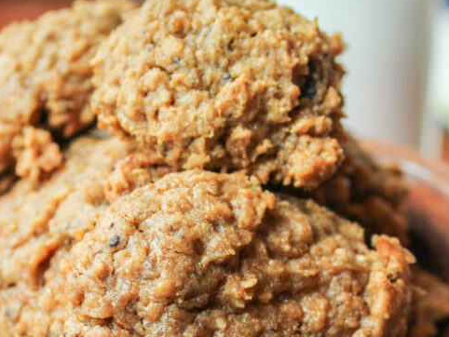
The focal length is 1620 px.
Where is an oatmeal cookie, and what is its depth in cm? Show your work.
Position in the image: (229, 310)
Endpoints: (66, 310), (407, 310)
Size in pixels = 407 - 66 = 341 px
Actual size ≈ 6.9 cm
Depth = focal length · actual size / size in pixels = 1620 · 6.9 / 341 = 32.8 cm
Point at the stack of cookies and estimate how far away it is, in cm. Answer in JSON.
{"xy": [183, 224], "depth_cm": 32.4}
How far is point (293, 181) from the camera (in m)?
0.34
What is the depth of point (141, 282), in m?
0.32
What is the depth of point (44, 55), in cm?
36.4
